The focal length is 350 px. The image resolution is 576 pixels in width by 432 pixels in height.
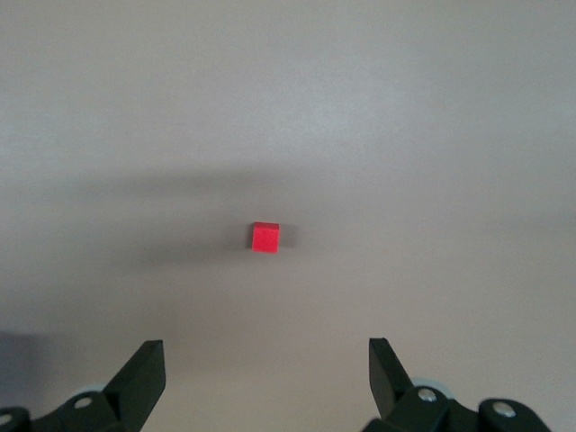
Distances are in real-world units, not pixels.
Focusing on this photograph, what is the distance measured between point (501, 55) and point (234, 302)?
52.7 centimetres

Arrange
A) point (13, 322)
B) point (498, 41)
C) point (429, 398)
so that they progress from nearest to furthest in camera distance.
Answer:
point (429, 398)
point (498, 41)
point (13, 322)

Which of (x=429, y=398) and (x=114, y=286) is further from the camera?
(x=114, y=286)

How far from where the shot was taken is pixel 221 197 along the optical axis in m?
0.505

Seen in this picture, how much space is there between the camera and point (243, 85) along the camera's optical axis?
0.474 meters

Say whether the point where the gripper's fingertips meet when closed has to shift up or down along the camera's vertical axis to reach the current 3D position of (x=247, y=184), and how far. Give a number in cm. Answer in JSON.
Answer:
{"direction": "up", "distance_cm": 10.8}

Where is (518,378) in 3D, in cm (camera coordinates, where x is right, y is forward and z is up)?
(39.3, 59.4, -27.7)

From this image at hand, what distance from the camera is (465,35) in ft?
1.555

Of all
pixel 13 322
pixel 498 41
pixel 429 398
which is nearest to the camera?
pixel 429 398

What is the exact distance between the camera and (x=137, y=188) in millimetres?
497

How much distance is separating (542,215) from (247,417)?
57.7 centimetres

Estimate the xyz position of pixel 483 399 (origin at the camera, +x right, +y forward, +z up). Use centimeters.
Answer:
(33.6, 59.9, -31.6)

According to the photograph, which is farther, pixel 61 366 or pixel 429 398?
pixel 61 366

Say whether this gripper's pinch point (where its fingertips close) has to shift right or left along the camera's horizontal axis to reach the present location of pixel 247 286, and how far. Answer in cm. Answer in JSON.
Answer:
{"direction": "left", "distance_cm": 5.4}

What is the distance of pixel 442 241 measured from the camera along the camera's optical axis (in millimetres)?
535

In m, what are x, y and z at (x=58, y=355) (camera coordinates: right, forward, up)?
(-0.365, 0.544, -0.217)

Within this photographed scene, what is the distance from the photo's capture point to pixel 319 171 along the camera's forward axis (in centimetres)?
50.4

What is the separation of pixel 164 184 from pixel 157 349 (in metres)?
0.385

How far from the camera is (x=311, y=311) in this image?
21.62 inches

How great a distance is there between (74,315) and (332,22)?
0.571 meters

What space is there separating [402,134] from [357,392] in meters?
0.426

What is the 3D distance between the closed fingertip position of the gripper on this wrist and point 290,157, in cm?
36.5

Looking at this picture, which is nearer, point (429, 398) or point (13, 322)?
point (429, 398)

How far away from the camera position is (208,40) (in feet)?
1.509

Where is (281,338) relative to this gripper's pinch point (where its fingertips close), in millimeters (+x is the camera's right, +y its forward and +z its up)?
(-4, 392, -135)

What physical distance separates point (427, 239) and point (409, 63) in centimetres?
25.7

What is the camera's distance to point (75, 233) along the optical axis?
0.505 m
